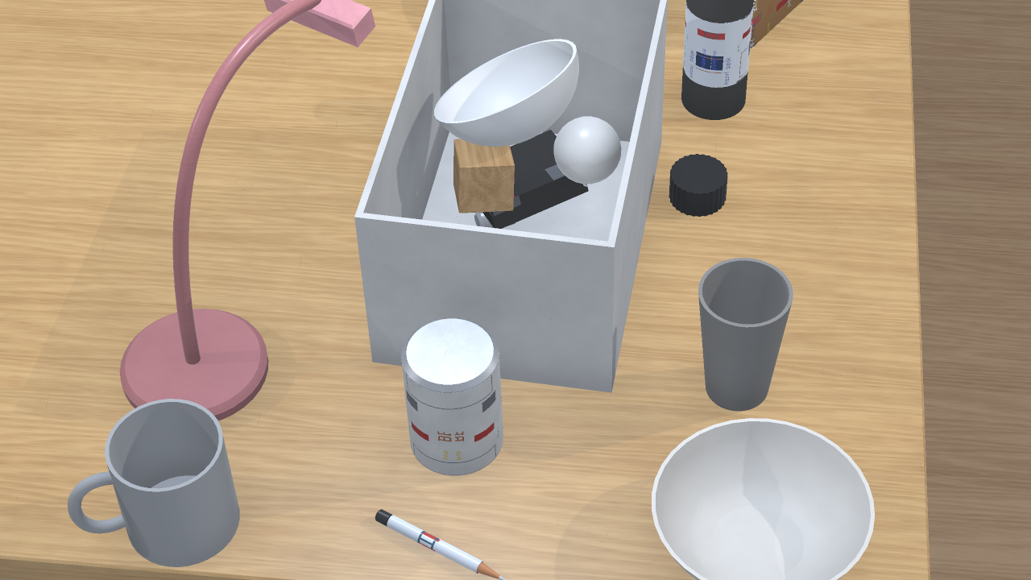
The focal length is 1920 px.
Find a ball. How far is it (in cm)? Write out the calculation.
Pixel: (587, 150)
Opposite edges: (587, 117), (587, 183)
Span in the image = 183 − 117 = 66 px
True span ≈ 5.5 cm
Depth = focal length × true span / span in the image = 1920 × 5.5 / 66 = 160.0 cm
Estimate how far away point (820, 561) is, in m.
1.432
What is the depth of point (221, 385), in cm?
155.1
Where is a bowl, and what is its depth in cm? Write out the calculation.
Pixel: (762, 503)
Opposite edges: (652, 499), (872, 499)
Span in the image = 872 − 652 = 220 px
True span ≈ 16.3 cm
Depth = focal length × true span / span in the image = 1920 × 16.3 / 220 = 142.3 cm
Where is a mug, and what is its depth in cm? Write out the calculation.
Pixel: (163, 461)
Opposite edges: (135, 550), (202, 406)
Span in the image = √((202 − 135)² + (550 − 406)²) = 159 px
True span ≈ 12.2 cm
Depth = focal length × true span / span in the image = 1920 × 12.2 / 159 = 147.3 cm
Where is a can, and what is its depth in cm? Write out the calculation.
Pixel: (453, 395)
Opposite edges: (447, 318), (458, 475)
Span in the image = √((458 − 447)² + (475 − 318)²) = 157 px
True span ≈ 12.6 cm
Depth = focal length × true span / span in the image = 1920 × 12.6 / 157 = 154.1 cm
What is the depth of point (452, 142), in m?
1.762
